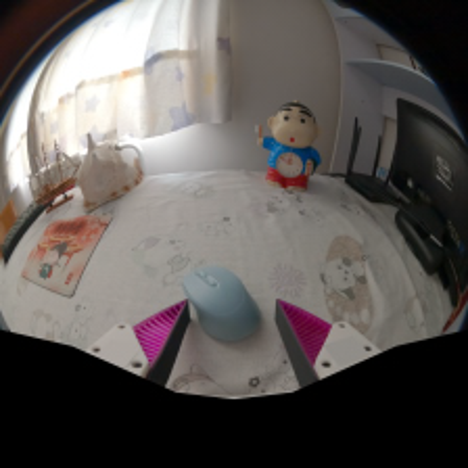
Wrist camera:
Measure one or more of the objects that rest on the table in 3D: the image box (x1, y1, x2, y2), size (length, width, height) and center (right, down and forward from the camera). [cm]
- light blue computer mouse: [182, 265, 259, 343], [8.3, 5.5, 4.1], [-1.5, 7.6, 18.1] cm

